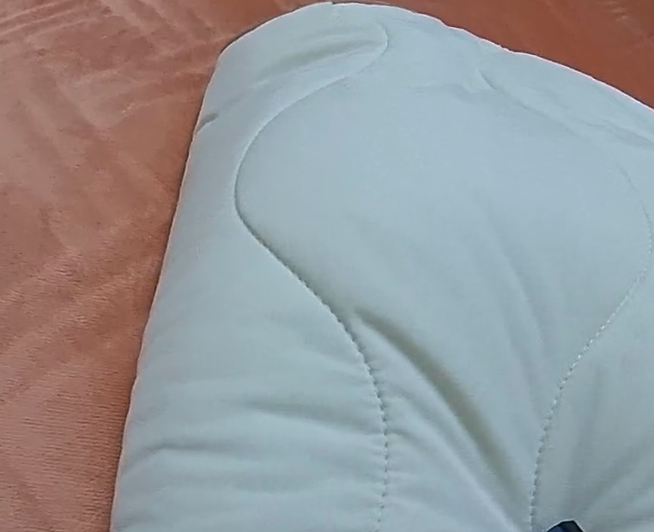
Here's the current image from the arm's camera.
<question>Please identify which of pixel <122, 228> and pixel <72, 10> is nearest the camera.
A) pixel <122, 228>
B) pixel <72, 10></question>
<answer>A</answer>
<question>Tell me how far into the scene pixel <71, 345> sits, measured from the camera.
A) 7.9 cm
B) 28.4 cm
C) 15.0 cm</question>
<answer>C</answer>
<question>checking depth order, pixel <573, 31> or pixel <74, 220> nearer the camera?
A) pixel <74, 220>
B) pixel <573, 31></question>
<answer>A</answer>
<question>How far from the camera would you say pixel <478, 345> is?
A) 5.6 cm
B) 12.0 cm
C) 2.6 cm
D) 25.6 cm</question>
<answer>B</answer>
